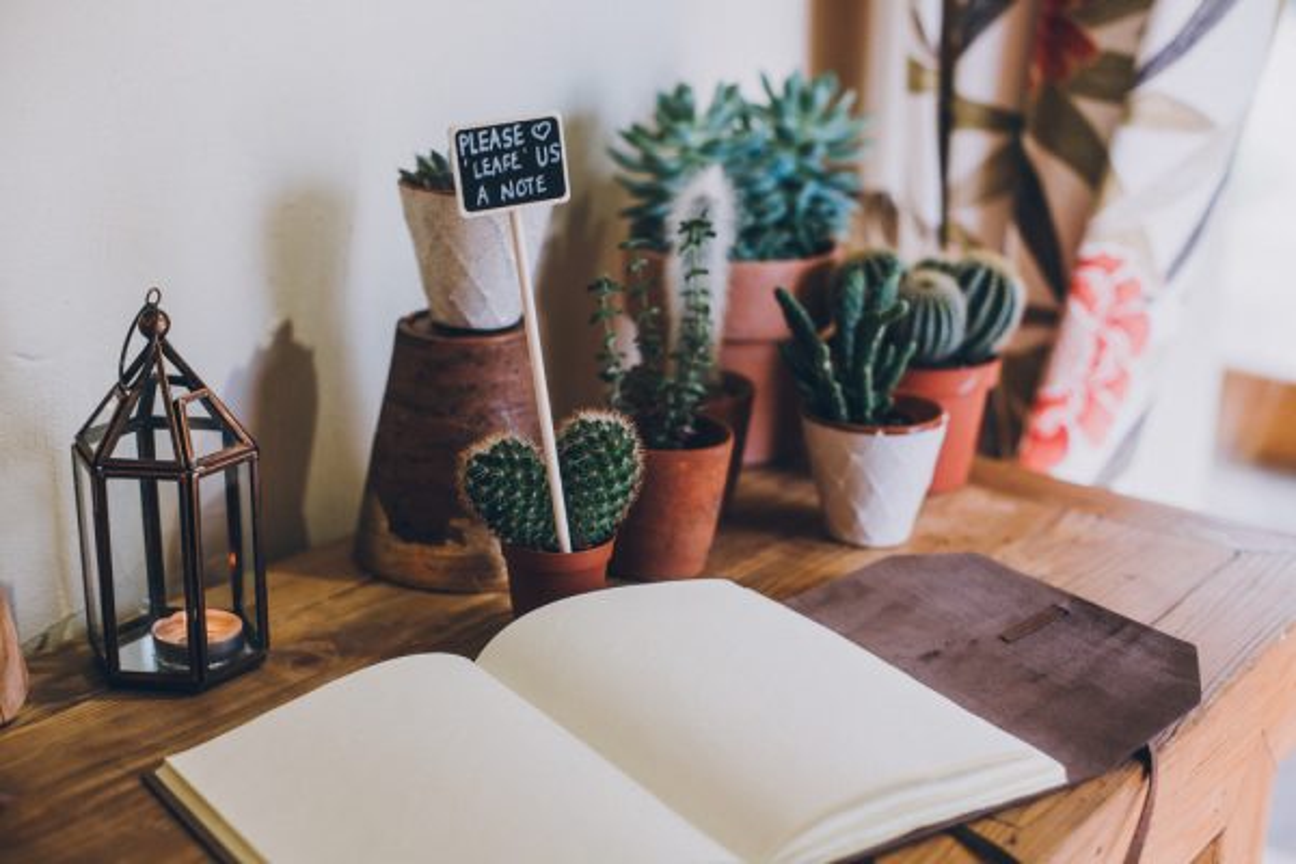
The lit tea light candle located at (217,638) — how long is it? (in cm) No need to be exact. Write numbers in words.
four centimetres
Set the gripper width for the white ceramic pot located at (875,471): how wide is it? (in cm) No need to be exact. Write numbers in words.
seven centimetres
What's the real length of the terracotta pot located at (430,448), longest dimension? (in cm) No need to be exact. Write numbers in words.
twelve centimetres
